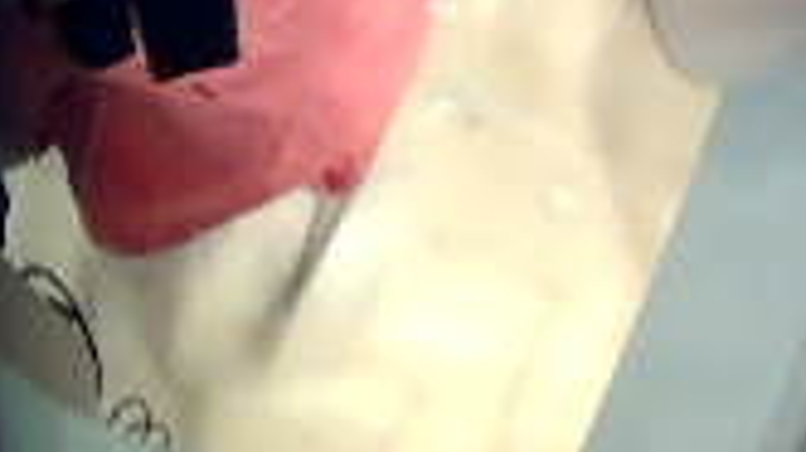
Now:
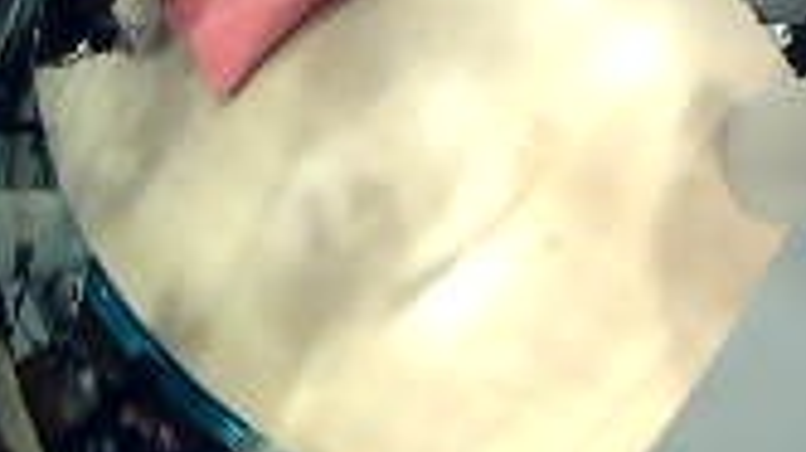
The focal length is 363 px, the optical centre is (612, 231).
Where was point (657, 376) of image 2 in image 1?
[613, 264]
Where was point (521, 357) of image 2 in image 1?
[461, 270]
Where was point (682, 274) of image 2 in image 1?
[623, 144]
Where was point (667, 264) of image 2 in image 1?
[607, 134]
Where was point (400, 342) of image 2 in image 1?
[305, 289]
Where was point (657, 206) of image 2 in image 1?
[588, 66]
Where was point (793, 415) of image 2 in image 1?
[734, 289]
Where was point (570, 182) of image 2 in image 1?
[483, 41]
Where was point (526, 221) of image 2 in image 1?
[436, 95]
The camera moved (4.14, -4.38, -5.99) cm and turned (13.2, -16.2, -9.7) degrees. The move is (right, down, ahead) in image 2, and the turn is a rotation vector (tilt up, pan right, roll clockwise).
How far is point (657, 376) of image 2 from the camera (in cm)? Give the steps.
In image 1: (613, 264)
Lens distortion: small
With the camera's turn undone = (613, 264) rotated by (-13.2, 16.2, 9.7) degrees = (707, 364)
Disparity in x = 707 - 657 = 50 px
Pixels from centre = 707 - 612 = 95 px
Depth = (focal length * move right - pixels from centre * move ahead) / disparity = (363 * 4.14 - 95 * (-5.99)) / 50 = (1502.82 - (-569.05)) / 50 = 2071.87 / 50 = 41.4 cm
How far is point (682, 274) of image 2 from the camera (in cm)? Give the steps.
In image 1: (623, 144)
Lens distortion: small
With the camera's turn undone = (623, 144) rotated by (-13.2, 16.2, 9.7) degrees = (736, 239)
Disparity in x = 736 - 682 = 54 px
Pixels from centre = 736 - 612 = 124 px
Depth = (focal length * move right - pixels from centre * move ahead) / disparity = (363 * 4.14 - 124 * (-5.99)) / 54 = (1502.82 - (-742.76)) / 54 = 2245.58 / 54 = 41.6 cm
